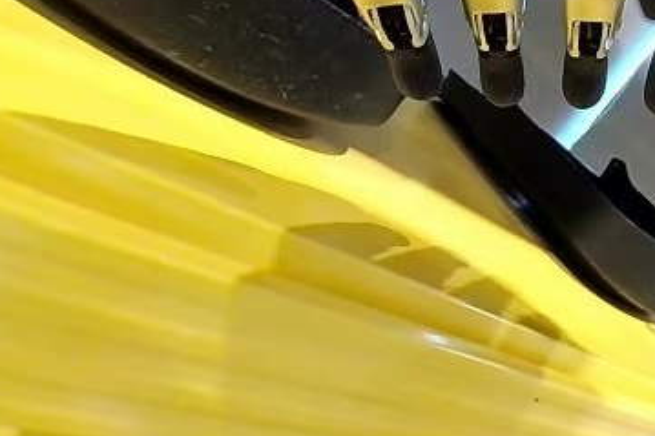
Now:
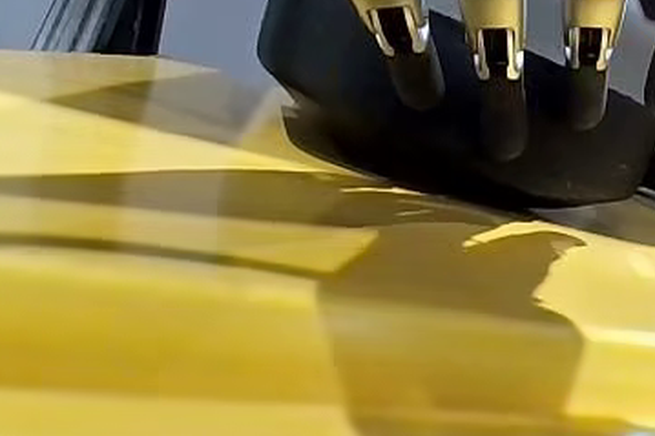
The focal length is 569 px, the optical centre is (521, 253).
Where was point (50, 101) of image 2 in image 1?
out of view
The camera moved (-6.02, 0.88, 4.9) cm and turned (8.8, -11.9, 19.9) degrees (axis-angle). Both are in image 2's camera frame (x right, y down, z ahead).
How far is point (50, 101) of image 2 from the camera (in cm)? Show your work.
Same point in image 1: out of view, so can't triangulate
Estimated depth ≈ 15.1 cm
